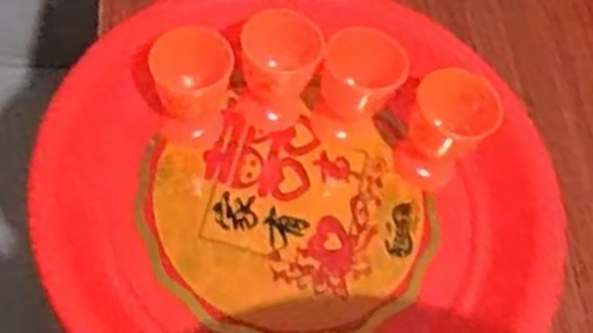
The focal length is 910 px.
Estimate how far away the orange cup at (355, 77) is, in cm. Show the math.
Endpoints: (362, 26), (362, 135)
Physical size ≈ 5.8 cm
Apparent size = 135 - 26 = 109 px
Distance from the camera = focal length * physical size / apparent size = 910 * 5.8 / 109 = 48.4 cm
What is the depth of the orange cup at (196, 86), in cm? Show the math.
Endpoints: (191, 25), (191, 147)
Physical size ≈ 6.3 cm
Apparent size = 147 - 25 = 122 px
Distance from the camera = focal length * physical size / apparent size = 910 * 6.3 / 122 = 47.0 cm
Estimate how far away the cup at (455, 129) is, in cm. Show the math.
Endpoints: (397, 168), (487, 79)
Physical size ≈ 6.4 cm
Apparent size = sqrt((487 - 397)^2 + (168 - 79)^2) = 127 px
Distance from the camera = focal length * physical size / apparent size = 910 * 6.4 / 127 = 45.9 cm
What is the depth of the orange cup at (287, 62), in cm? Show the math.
Endpoints: (280, 8), (280, 130)
Physical size ≈ 6.5 cm
Apparent size = 130 - 8 = 122 px
Distance from the camera = focal length * physical size / apparent size = 910 * 6.5 / 122 = 48.5 cm
